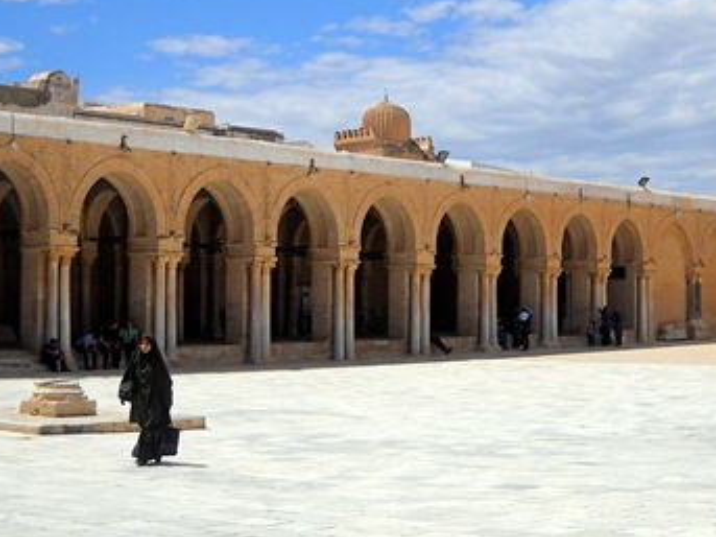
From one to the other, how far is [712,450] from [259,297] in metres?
15.5

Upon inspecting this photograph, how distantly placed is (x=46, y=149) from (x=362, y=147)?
676 inches

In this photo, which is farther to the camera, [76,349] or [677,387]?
[76,349]

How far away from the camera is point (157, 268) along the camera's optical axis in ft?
76.7

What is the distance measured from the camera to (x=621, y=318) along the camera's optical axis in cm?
3409

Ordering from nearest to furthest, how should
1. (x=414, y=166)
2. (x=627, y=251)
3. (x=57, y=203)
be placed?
1. (x=57, y=203)
2. (x=414, y=166)
3. (x=627, y=251)

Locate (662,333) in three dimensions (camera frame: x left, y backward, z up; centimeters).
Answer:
(-864, -3567, -184)

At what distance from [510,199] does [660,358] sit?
631 centimetres

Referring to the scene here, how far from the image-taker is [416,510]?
281 inches

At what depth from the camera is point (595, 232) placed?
32.6 m

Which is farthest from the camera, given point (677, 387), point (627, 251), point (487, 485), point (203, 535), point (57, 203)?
point (627, 251)

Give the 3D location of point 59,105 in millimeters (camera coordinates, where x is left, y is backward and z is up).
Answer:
(6995, -30209, 3824)

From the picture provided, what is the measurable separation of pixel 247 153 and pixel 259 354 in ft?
12.7

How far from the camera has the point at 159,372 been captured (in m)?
9.73

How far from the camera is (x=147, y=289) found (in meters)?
23.5

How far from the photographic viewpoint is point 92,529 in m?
6.47

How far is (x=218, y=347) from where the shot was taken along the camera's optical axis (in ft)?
80.7

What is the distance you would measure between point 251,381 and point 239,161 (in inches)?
250

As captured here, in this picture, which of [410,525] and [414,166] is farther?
[414,166]

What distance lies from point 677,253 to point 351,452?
94.0 ft

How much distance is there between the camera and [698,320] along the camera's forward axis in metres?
36.5

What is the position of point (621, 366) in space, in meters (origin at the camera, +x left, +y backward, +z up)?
(-4.67, -22.38, -1.74)

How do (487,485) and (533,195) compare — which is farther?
(533,195)
